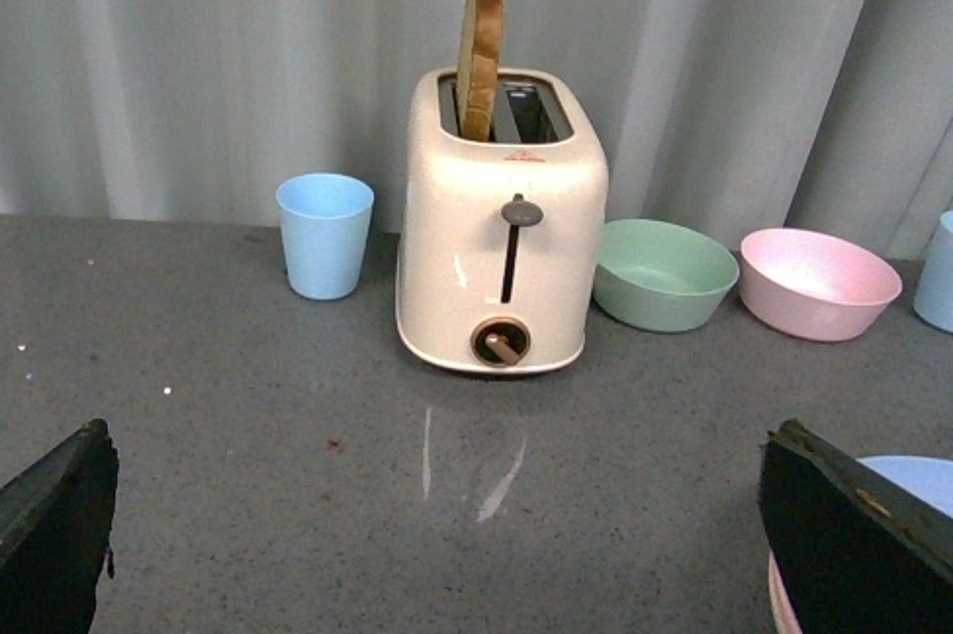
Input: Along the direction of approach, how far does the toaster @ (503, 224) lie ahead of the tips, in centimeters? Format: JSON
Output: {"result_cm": 36.2}
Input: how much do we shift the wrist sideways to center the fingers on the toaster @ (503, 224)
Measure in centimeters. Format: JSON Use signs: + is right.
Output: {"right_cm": 7.8}
